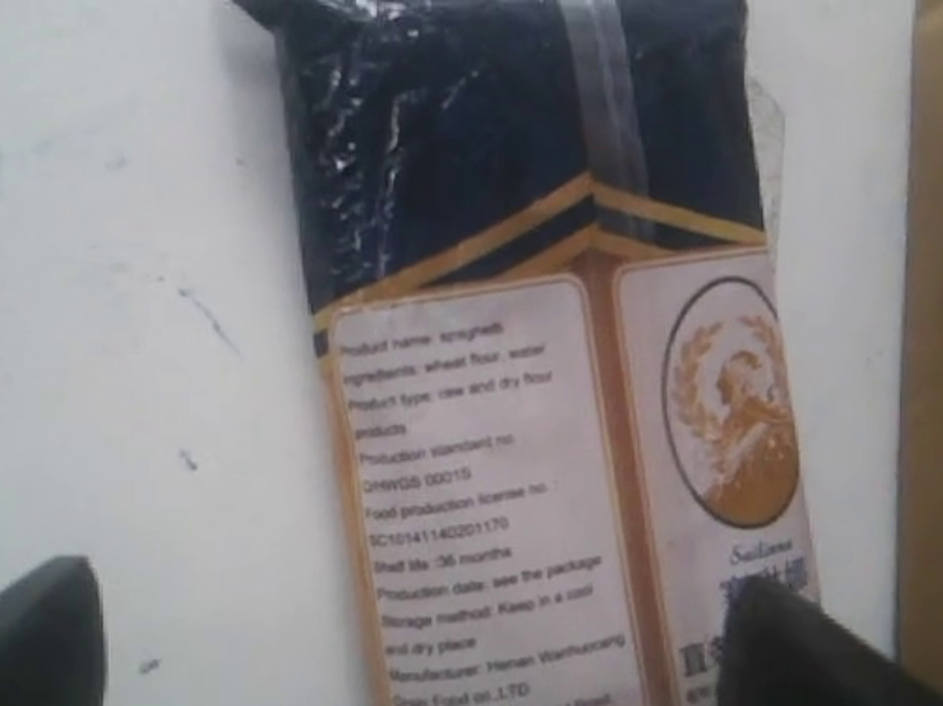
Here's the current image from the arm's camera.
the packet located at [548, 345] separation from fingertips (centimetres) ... 5.7
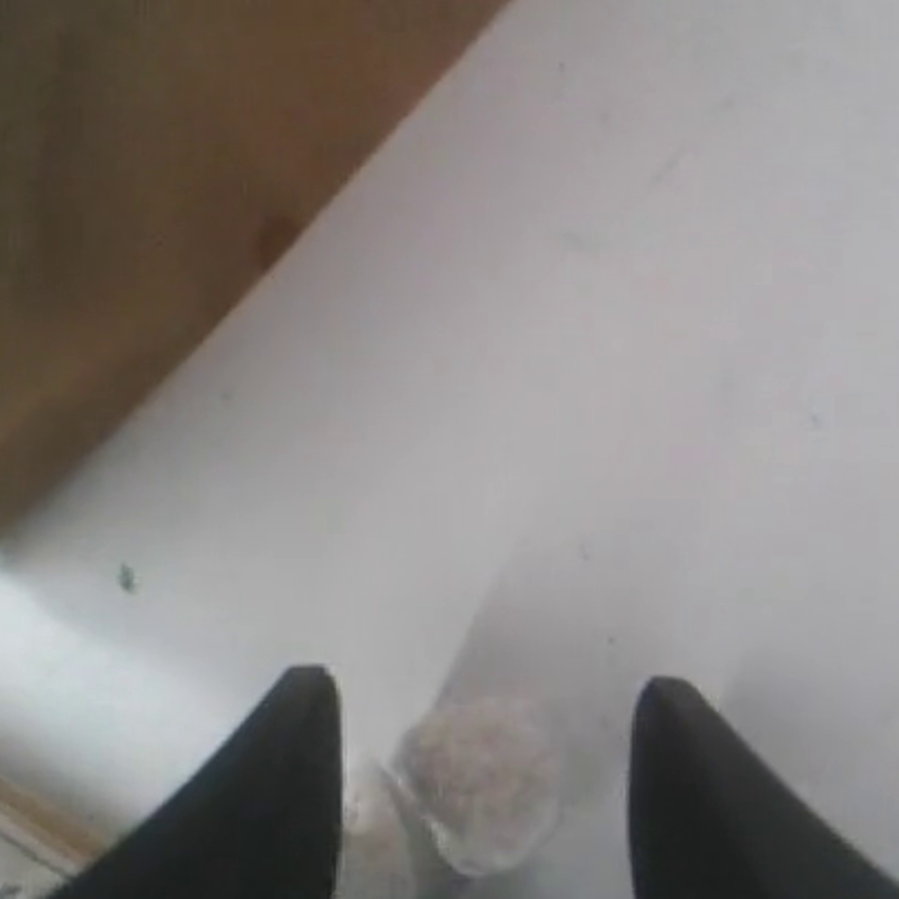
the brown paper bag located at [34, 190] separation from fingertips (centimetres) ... 7.6
